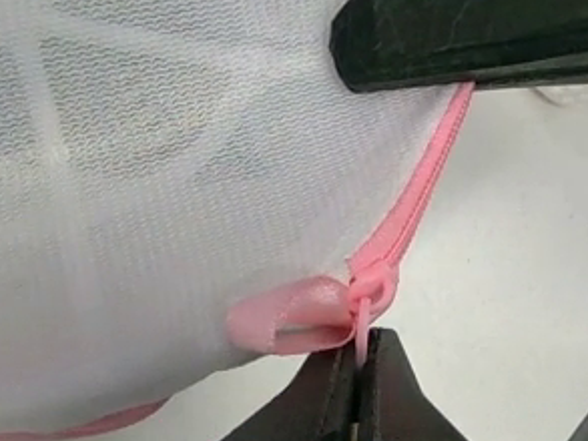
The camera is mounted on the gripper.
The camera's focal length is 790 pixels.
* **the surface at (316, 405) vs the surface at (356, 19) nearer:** the surface at (316, 405)
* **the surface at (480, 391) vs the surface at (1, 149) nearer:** the surface at (1, 149)
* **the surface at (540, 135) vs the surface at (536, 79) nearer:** the surface at (536, 79)
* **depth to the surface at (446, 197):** 37.0 centimeters
